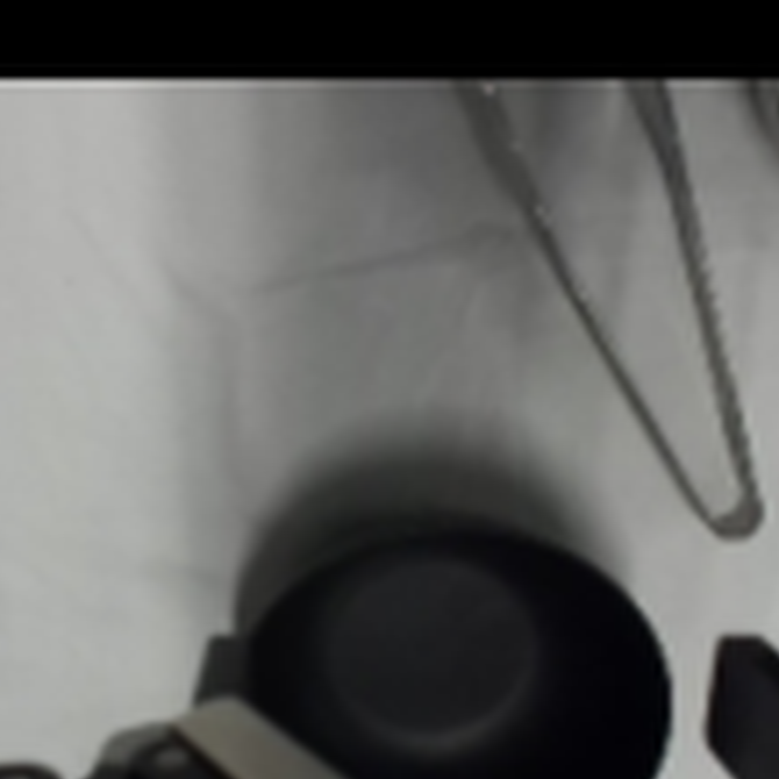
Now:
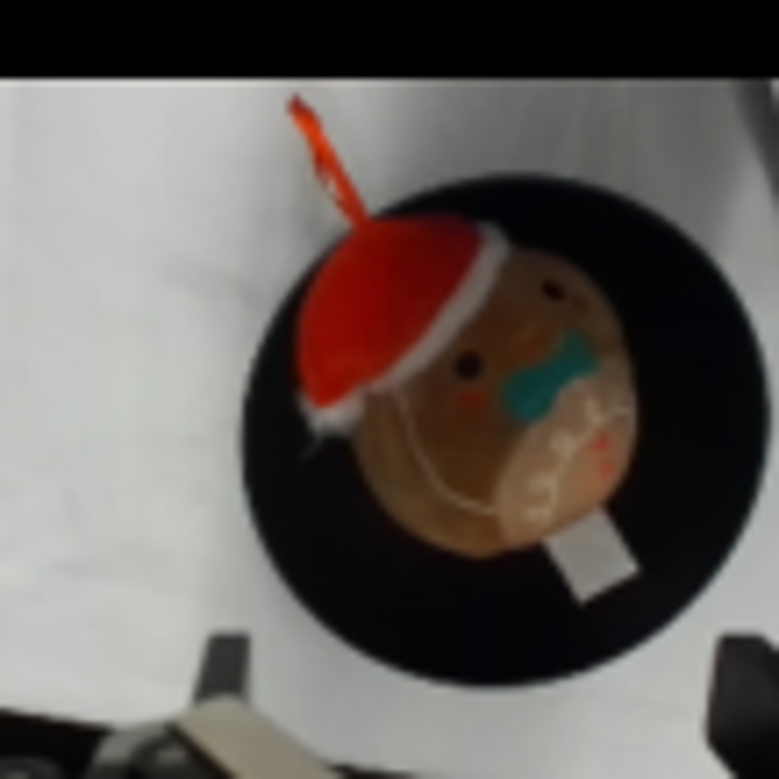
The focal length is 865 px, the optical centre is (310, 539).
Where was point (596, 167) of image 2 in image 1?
[495, 448]
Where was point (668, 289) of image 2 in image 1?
[570, 574]
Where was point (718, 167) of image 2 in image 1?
[601, 434]
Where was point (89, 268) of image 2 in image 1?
[67, 583]
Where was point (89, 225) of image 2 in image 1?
[60, 550]
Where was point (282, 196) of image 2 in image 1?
[225, 506]
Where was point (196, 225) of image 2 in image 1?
[154, 537]
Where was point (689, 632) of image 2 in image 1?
out of view
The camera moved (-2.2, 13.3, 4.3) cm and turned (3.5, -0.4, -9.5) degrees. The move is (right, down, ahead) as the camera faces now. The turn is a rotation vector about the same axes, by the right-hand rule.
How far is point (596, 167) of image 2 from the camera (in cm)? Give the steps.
In image 1: (495, 448)
Lens distortion: small
Without the rotation = (495, 448) rotated by (-3.5, 0.4, 9.5) degrees = (509, 533)
Shift in y = 533 - 167 = 366 px
Pixels from centre = 533 - 539 = -6 px
Depth = (focal length · move down - pixels from centre · move ahead) / shift = (865 · 13.3 - (-6) · 4.3) / 366 = (11504.5 - (-25.8)) / 366 = 11530.3 / 366 = 31.5 cm
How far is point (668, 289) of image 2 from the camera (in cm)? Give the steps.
In image 1: (570, 574)
Lens distortion: small
Without the rotation = (570, 574) rotated by (-3.5, 0.4, 9.5) degrees = (564, 670)
Shift in y = 670 - 289 = 381 px
Pixels from centre = 670 - 539 = 131 px
Depth = (focal length · move down - pixels from centre · move ahead) / shift = (865 · 13.3 - 131 · 4.3) / 381 = (11504.5 - 563.3) / 381 = 10941.2 / 381 = 28.7 cm
